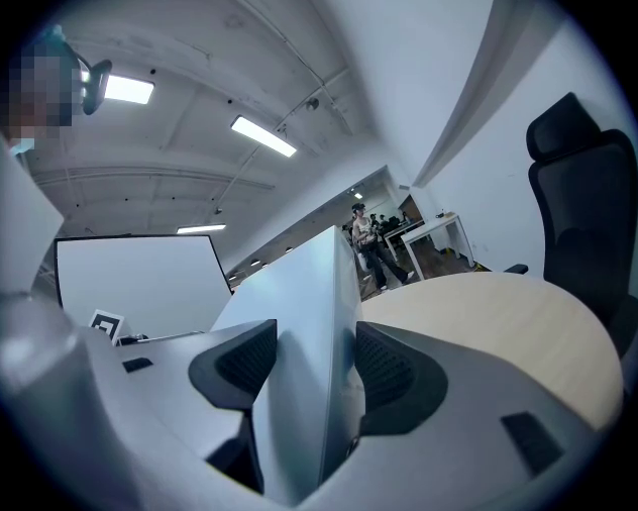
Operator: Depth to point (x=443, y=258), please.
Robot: 234 cm.
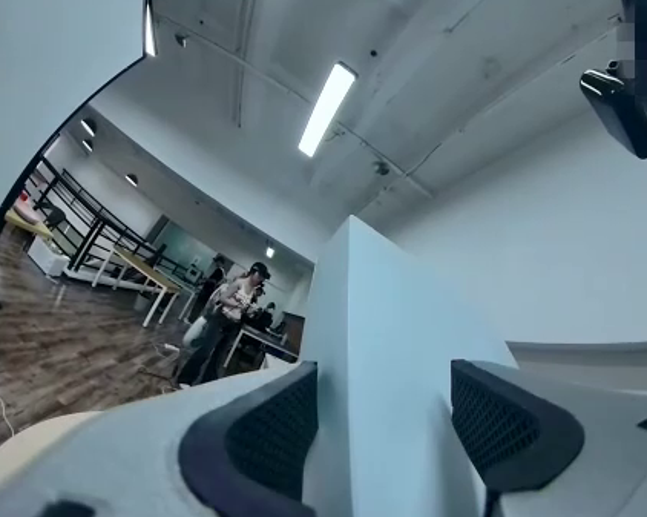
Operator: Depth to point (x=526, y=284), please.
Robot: 87 cm.
